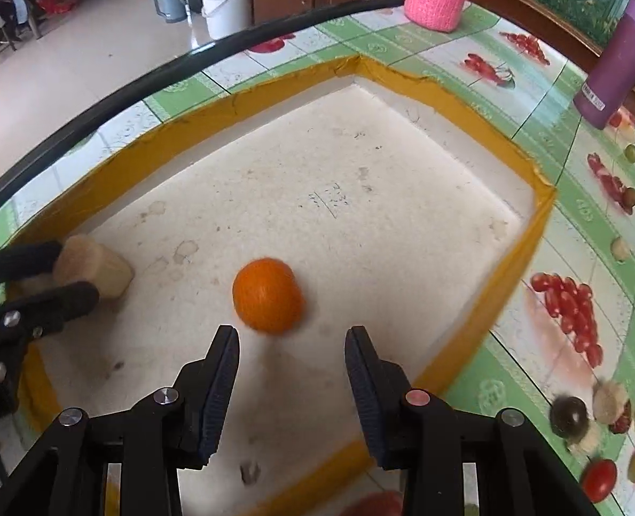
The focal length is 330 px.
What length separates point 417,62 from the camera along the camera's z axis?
0.938 ft

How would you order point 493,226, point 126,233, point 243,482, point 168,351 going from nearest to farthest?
1. point 243,482
2. point 168,351
3. point 126,233
4. point 493,226

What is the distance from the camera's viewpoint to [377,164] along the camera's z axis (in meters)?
0.21

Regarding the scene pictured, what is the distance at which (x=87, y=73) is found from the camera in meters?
1.39

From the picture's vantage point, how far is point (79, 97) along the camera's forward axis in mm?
1293

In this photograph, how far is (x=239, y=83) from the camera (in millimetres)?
244

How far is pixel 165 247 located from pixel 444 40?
395mm

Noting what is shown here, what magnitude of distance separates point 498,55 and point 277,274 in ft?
1.41

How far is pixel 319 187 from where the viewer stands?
0.659ft

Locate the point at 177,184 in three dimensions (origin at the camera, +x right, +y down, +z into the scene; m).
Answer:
(-0.089, -0.047, 0.191)

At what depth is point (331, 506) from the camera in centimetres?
12.7

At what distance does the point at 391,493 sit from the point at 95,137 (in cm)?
31.4

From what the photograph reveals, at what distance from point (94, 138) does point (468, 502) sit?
1.175 feet

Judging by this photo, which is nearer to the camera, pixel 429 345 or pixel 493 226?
pixel 429 345

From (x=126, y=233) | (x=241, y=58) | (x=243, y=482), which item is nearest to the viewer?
(x=243, y=482)

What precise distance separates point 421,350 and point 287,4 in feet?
5.32

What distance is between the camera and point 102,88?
1.33 m

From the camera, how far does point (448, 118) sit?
207 millimetres

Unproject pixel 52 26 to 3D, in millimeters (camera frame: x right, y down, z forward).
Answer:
(-2536, -2287, 1787)

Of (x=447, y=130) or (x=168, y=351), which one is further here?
(x=447, y=130)

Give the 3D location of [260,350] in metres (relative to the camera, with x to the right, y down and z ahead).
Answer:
(-0.027, 0.046, 0.156)

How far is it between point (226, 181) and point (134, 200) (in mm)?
61

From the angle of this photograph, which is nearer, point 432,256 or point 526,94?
point 432,256
